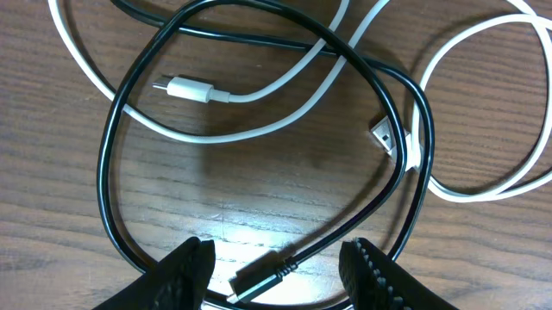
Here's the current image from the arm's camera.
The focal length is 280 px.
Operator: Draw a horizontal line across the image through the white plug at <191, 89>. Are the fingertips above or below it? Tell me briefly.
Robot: The fingertips appear below the white plug at <191, 89> in the image.
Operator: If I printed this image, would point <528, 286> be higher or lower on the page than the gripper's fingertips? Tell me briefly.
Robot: In the image, point <528, 286> appears lower than the gripper's fingertips.
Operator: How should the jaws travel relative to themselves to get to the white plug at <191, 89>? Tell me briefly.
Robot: 36 millimetres left, 45 millimetres up and 48 millimetres forward to reach the white plug at <191, 89>.
